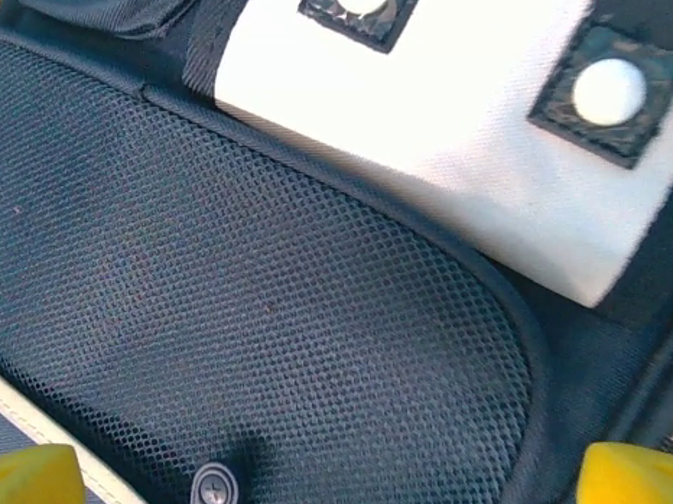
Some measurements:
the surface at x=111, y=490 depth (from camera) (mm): 145
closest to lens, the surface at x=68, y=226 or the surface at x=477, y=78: surface at x=477, y=78
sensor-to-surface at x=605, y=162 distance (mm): 122
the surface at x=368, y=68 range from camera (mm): 134
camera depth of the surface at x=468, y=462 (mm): 117
